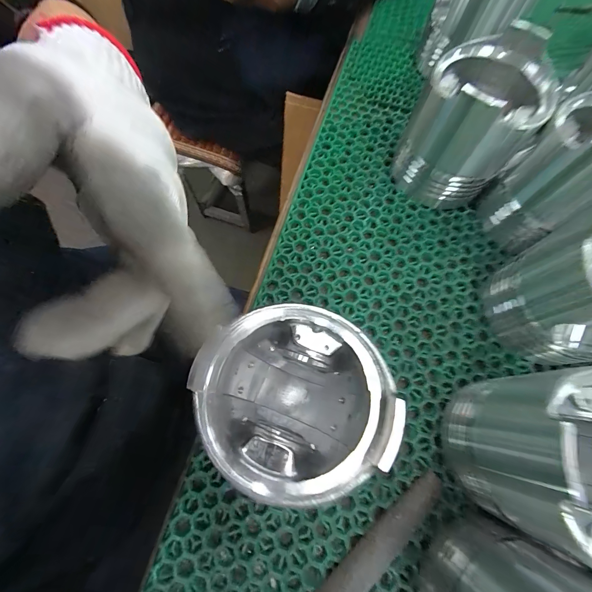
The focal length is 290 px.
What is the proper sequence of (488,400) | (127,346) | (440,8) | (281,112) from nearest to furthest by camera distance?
(127,346), (488,400), (440,8), (281,112)

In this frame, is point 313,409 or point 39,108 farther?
point 313,409

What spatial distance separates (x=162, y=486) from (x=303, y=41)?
0.607m

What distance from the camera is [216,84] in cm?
51.1

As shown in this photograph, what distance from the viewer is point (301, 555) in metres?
0.177

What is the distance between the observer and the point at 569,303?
18.0 cm

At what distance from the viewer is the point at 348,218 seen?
0.848 ft

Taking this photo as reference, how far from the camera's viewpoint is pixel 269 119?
54.5cm

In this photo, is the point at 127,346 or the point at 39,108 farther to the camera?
the point at 127,346

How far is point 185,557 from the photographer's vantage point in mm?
173

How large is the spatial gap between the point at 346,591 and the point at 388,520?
43mm

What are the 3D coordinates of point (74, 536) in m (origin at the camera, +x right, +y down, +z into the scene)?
(-0.183, 0.199, 0.241)

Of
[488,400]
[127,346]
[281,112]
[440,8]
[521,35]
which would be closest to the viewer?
[127,346]

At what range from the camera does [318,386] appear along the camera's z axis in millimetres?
189

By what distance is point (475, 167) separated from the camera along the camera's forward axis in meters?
0.216

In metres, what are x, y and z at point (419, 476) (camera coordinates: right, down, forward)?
(0.081, 0.118, 0.190)

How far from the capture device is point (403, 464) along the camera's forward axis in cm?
19.3

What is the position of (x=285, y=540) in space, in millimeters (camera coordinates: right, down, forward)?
(-7, 152, 181)

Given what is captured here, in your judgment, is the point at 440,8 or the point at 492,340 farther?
the point at 440,8

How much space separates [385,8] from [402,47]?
7.8 centimetres

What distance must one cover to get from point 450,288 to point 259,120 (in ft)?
1.614

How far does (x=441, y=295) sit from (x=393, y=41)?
310 mm

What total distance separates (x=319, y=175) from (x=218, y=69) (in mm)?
375
